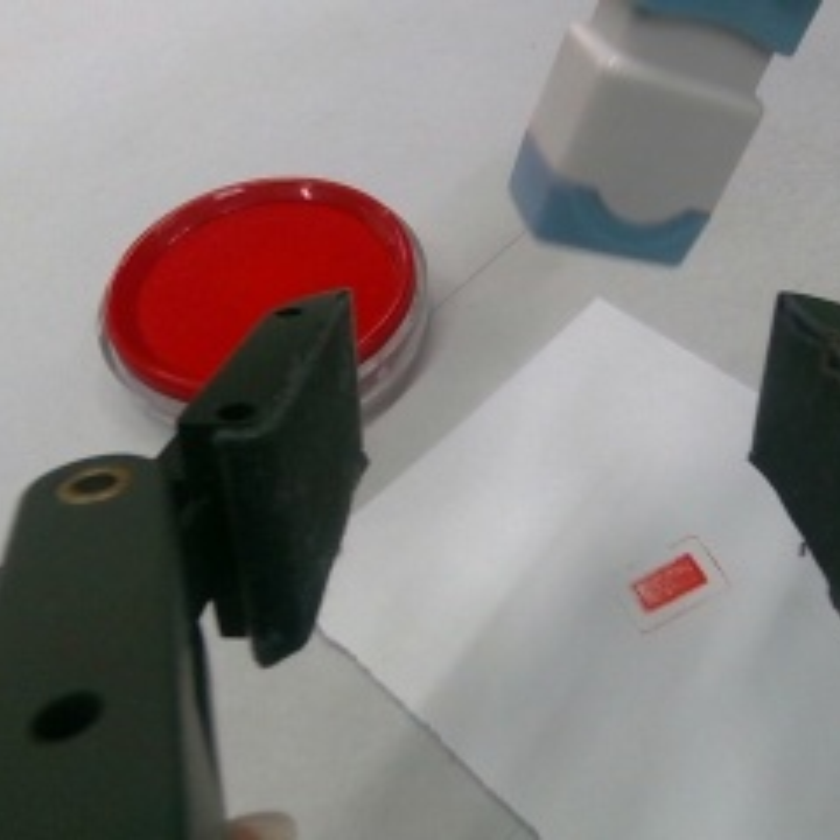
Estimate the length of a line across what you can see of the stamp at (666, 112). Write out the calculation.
Real size ≈ 2.6 cm
Edge pixels: (558, 57), (745, 153)
Size in pixels = √((745 − 558)² + (153 − 57)²) = 210 px
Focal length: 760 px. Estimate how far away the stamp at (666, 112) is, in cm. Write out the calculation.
Distance from the camera = focal length × real size / size in pixels = 760 × 2.6 / 210 = 9.4 cm
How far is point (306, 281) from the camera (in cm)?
18.9
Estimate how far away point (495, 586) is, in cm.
15.4
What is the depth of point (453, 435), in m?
0.176
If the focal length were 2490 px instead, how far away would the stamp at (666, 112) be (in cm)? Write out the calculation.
Distance from the camera = focal length × real size / size in pixels = 2490 × 2.6 / 210 = 30.8 cm
